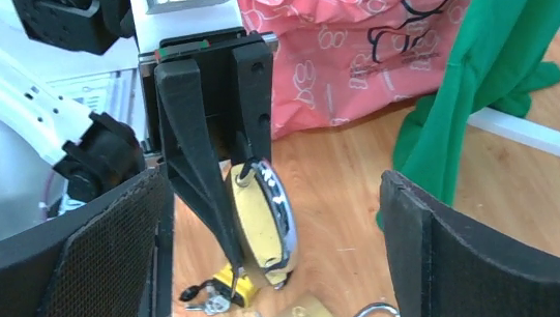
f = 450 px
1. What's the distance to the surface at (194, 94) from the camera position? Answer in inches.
9.1 inches
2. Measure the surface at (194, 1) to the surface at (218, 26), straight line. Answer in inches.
1.8 inches
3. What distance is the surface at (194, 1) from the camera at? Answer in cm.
19.7 centimetres
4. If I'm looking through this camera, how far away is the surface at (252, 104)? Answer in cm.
24.9 centimetres
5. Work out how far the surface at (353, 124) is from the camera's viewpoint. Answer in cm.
67.9 centimetres
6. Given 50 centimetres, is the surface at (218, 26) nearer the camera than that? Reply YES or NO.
YES
